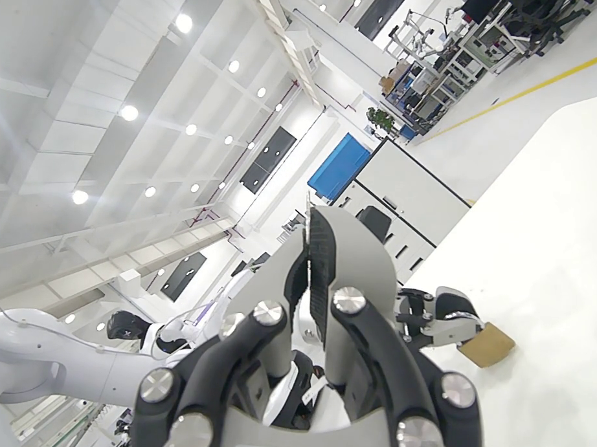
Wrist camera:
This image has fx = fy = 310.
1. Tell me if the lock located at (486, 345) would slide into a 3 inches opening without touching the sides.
yep
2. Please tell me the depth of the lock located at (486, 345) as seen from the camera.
The lock located at (486, 345) is at a depth of 0.315 metres.
